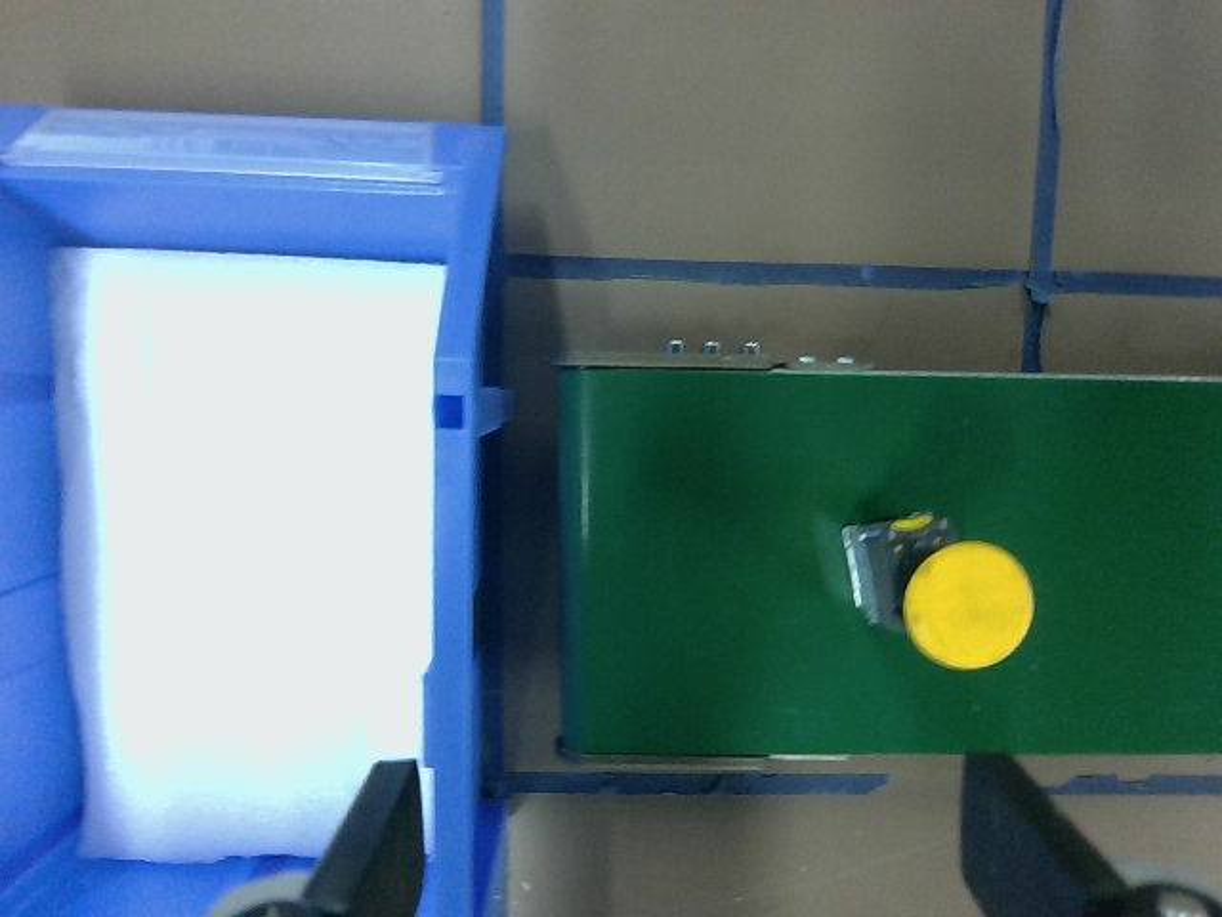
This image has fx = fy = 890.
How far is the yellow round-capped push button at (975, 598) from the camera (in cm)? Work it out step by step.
Physical span ≈ 4.1 cm
Edges: (922, 651), (1014, 560)
Span in pixels = √((1014 − 922)² + (651 − 560)²) = 129 px
Depth = focal length × physical span ÷ span in pixels = 890 × 4.1 ÷ 129 = 28.3 cm
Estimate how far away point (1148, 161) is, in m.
0.392
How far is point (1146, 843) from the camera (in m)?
0.422
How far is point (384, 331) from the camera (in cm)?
35.7
